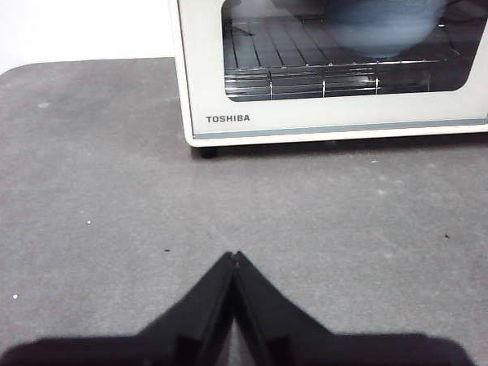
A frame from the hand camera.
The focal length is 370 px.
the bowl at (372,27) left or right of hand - right
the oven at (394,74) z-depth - 337 mm
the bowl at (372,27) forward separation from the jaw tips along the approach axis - 236 mm
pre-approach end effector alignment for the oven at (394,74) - right: 145 mm / up: 50 mm
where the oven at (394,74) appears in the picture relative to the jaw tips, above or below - above
